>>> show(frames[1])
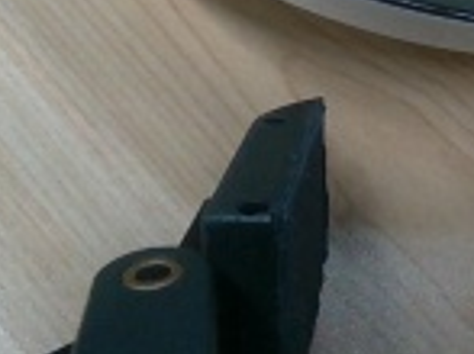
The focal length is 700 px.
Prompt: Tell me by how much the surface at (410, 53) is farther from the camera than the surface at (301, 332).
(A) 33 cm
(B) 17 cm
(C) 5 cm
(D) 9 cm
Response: C

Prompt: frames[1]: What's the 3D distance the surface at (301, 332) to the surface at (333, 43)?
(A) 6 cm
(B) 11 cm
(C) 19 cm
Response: A

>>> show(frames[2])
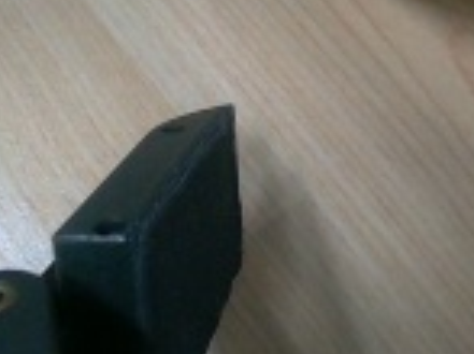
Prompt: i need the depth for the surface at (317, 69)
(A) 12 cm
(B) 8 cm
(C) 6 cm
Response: A

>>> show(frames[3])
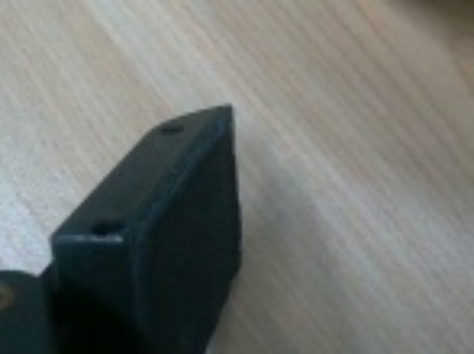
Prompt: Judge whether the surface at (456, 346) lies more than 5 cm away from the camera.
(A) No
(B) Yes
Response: B

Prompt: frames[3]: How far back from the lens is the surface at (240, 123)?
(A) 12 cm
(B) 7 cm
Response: A

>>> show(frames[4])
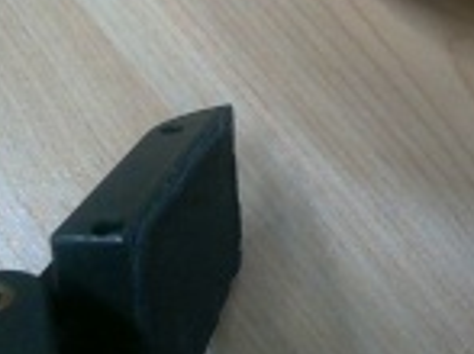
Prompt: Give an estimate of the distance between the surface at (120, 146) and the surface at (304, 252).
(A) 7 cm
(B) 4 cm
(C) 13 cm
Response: B

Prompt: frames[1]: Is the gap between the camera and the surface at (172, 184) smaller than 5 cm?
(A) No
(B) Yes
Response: A

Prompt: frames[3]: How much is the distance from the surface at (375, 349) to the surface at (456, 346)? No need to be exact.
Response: 1 cm

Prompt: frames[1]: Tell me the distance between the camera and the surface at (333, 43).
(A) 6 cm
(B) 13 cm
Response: B

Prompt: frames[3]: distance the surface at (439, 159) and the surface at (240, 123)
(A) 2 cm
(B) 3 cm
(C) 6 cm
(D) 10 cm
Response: B

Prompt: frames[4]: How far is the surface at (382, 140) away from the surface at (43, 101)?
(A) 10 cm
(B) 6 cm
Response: B

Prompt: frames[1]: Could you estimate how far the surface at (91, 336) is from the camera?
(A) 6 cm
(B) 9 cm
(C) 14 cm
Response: A

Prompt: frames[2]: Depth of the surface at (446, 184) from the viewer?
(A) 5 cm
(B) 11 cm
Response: B

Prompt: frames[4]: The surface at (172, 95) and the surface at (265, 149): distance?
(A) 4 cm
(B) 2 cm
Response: B

